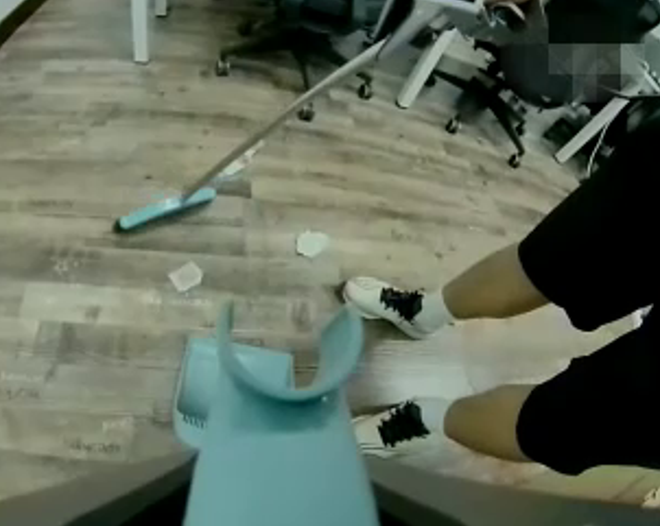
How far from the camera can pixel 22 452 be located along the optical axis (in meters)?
0.41

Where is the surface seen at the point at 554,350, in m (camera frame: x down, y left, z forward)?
(0.304, -0.840, 1.135)

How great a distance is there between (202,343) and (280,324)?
0.640 ft

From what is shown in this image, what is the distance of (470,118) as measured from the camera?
173.1cm

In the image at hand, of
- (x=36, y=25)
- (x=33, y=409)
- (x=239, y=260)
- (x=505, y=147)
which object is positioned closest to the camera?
(x=33, y=409)

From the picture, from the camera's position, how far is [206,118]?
1012mm

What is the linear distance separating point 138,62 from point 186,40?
288mm

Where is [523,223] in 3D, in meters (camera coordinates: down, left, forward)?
(-0.177, -0.855, 1.416)

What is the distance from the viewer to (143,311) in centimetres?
65.1

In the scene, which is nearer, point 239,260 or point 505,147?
point 239,260

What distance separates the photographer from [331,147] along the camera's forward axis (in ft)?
3.80

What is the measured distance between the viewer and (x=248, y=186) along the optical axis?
3.058 ft

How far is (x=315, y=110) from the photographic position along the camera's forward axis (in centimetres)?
124.1

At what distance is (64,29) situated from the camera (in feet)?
3.37

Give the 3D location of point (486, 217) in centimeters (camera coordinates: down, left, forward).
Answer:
(-18.5, -62.9, 131.6)

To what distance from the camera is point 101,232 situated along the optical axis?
69.3 cm

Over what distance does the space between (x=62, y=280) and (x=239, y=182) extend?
0.56 m

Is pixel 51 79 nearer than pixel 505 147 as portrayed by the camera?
Yes

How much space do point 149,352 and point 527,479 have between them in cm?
112.9

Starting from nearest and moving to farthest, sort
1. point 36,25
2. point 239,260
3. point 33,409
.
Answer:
point 33,409 < point 239,260 < point 36,25

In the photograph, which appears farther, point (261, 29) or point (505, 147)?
point (505, 147)

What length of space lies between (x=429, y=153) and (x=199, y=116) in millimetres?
924

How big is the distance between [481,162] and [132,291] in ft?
5.09
